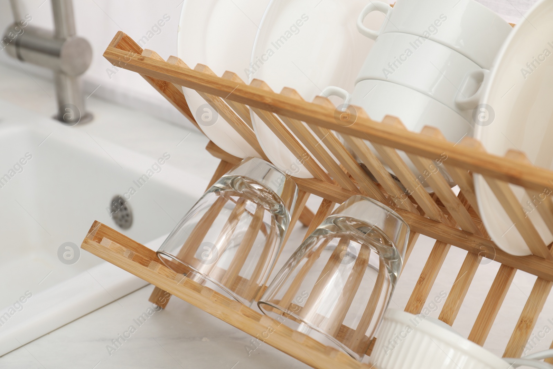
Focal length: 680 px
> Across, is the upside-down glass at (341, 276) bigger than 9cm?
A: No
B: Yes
A
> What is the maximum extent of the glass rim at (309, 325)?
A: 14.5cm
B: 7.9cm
B
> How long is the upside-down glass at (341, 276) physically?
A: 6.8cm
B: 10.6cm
B
